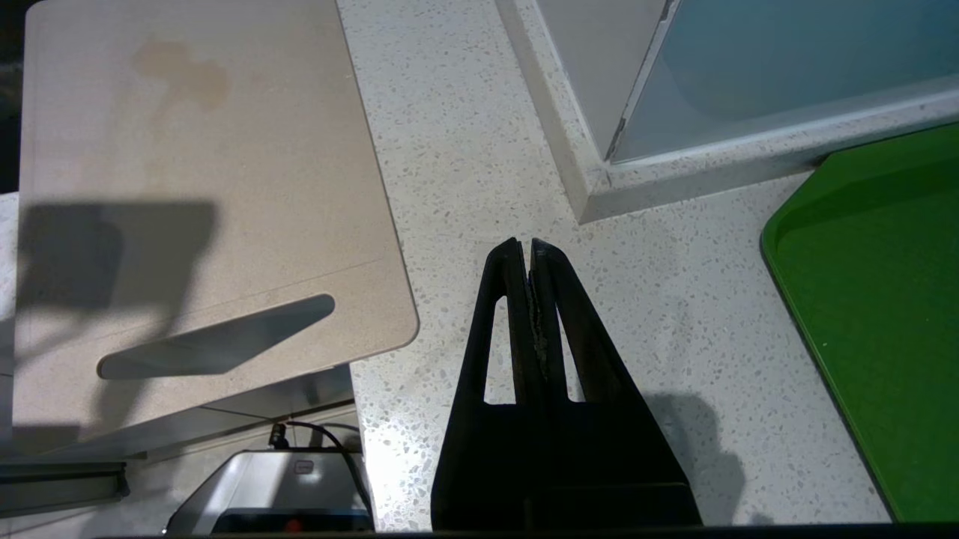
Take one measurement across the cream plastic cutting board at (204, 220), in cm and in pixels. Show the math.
Real span ~ 26.9 cm
Edge pixels: (20, 220), (391, 220)
Apparent span = 391 - 20 = 371 px
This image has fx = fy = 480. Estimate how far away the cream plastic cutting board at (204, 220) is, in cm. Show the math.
Distance from the camera = focal length * real span / apparent span = 480 * 26.9 / 371 = 34.8 cm
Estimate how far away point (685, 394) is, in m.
0.295
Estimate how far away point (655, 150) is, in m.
0.295
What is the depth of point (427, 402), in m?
0.299
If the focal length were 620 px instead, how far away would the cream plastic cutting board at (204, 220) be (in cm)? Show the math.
Distance from the camera = focal length * real span / apparent span = 620 * 26.9 / 371 = 45.0 cm
